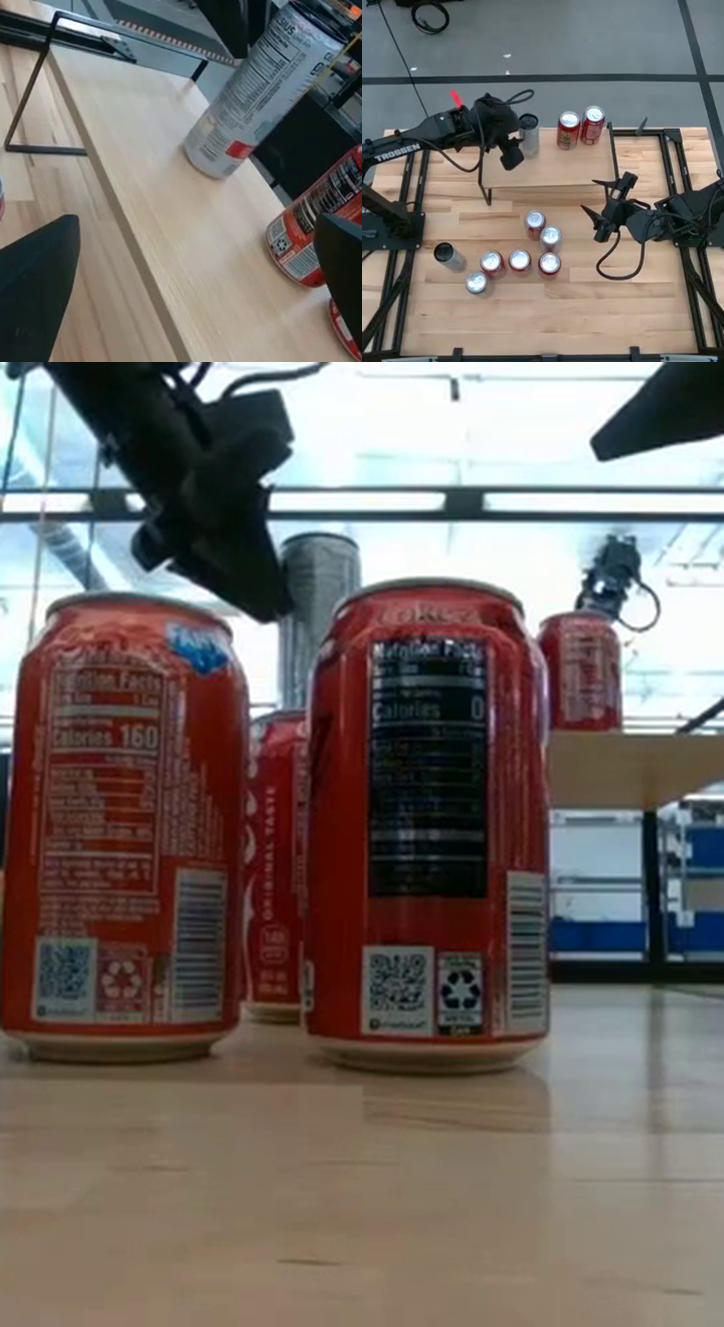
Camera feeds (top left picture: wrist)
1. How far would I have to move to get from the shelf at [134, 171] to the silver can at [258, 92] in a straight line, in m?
0.116 m.
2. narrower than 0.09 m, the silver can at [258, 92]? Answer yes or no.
Yes.
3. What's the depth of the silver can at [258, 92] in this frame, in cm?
30.0 cm.
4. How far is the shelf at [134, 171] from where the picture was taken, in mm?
312 mm.
